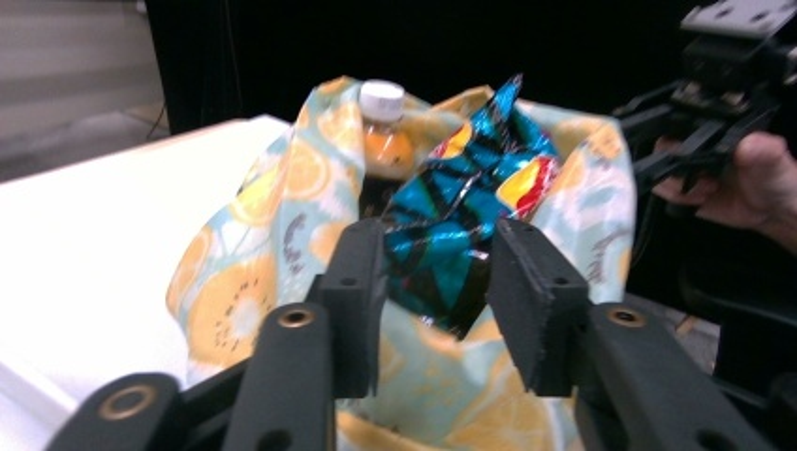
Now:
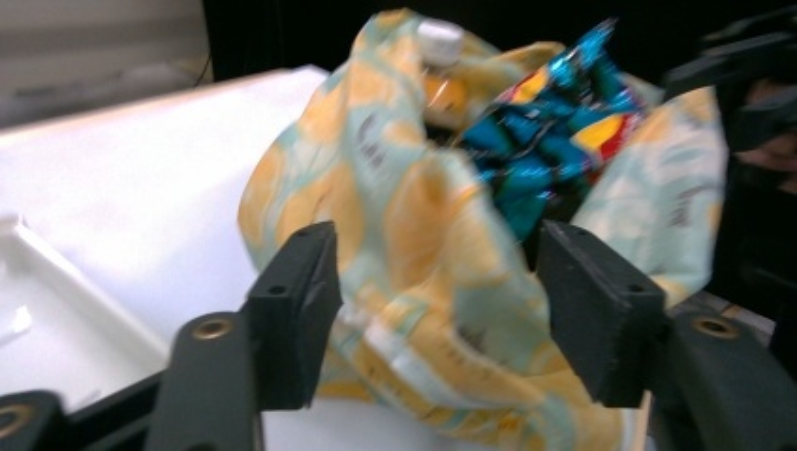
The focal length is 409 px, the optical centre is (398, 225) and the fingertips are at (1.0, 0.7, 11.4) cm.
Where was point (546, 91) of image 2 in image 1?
[472, 143]
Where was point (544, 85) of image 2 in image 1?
[469, 138]
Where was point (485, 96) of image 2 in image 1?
[428, 145]
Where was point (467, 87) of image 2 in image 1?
[411, 137]
